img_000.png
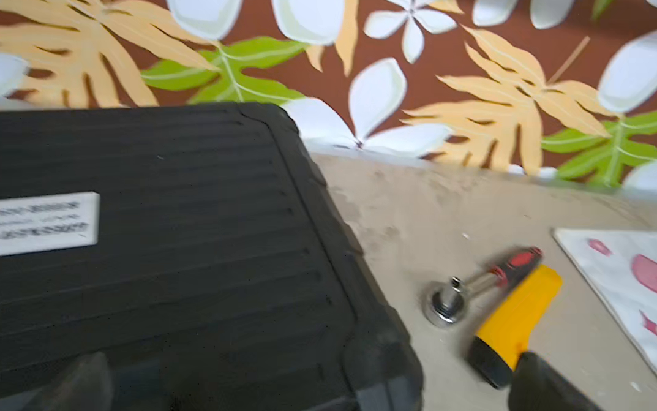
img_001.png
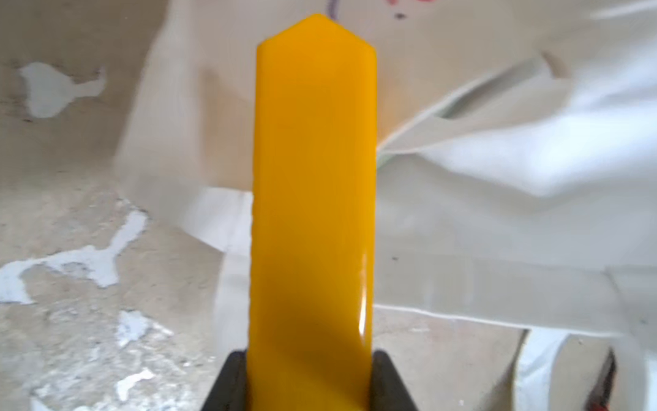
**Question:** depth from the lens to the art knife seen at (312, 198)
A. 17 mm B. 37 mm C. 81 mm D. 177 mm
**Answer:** C.

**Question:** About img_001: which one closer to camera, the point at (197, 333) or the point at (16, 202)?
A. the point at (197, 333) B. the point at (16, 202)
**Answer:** B.

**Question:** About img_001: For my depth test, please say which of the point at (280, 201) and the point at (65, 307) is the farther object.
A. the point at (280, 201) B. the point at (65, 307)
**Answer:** B.

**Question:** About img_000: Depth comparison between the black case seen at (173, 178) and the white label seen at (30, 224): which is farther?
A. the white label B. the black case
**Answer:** B.

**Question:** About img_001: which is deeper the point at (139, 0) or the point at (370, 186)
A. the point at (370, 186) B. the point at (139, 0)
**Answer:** B.

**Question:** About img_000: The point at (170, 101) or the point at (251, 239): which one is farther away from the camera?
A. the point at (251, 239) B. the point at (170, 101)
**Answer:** B.

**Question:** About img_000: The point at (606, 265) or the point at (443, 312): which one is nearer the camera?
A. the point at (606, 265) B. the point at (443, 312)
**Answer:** B.

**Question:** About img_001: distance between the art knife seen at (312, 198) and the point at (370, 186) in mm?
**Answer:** 12 mm

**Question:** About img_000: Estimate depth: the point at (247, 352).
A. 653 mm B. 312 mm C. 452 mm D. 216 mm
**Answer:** D.

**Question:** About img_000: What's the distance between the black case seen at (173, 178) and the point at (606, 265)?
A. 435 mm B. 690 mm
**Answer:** A.

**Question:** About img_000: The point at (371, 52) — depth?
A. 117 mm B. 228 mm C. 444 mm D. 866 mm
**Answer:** C.

